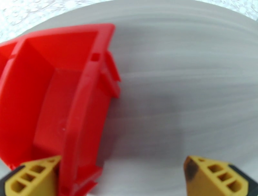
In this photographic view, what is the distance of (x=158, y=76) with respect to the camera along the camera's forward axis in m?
0.159

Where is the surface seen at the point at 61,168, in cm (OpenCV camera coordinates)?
(-3.9, 4.1, 6.4)

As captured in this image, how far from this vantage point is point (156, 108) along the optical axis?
0.483 ft

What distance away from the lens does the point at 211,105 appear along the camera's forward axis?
5.52 inches

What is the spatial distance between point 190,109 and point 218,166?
0.277 ft

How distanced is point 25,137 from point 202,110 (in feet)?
0.749

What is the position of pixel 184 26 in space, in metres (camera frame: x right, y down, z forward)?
(0.093, -0.120, 0.182)

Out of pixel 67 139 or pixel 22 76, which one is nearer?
pixel 67 139

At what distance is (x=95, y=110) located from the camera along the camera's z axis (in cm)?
11.7

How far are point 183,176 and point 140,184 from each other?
0.049 metres

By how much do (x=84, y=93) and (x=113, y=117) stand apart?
0.078 metres

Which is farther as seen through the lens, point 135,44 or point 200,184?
point 135,44

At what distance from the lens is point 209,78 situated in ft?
0.494

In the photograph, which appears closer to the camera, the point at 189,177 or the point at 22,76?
the point at 189,177

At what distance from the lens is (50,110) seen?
15.7cm

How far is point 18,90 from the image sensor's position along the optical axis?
0.117 m

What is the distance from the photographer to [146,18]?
0.639 ft
